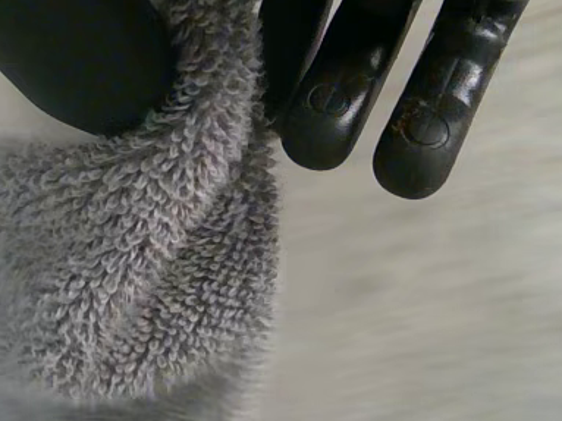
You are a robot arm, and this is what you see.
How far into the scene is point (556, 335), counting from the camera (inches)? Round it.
22 inches
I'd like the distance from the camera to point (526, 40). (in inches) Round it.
24 inches
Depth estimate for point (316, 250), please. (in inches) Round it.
23 inches
